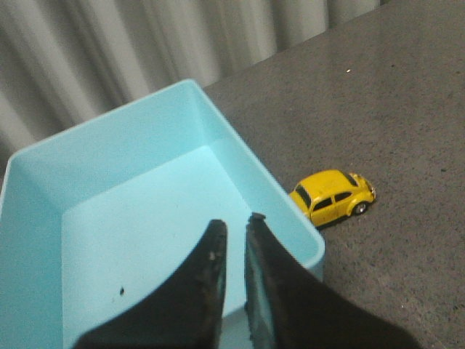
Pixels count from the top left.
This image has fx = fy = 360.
Operator: If you stood opposite the camera facing the lens, which side is the yellow beetle on, left or right?
Robot: left
Operator: Does the left side of the frame lie nearer to the yellow beetle than the right side does?
Robot: no
Operator: To push the blue box at pixel x=109, y=201 off the farther of the photo's left and right edges, which side of it do I poke, right or left?
Robot: left
